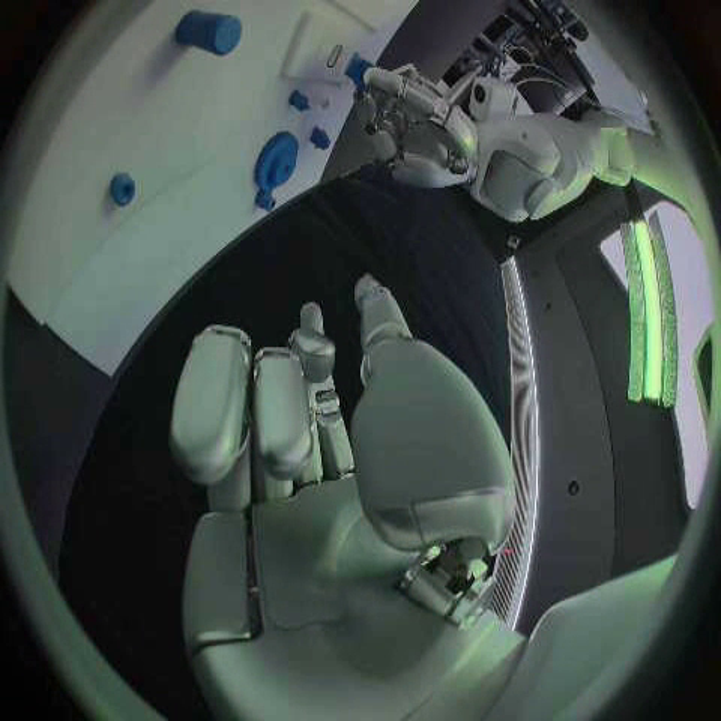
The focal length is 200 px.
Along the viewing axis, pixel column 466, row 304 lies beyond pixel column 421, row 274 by 21.4 cm.
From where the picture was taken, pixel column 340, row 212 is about 84.8 cm away.
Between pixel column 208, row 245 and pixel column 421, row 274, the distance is 106.3 cm.
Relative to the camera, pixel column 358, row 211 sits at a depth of 91.6 cm.
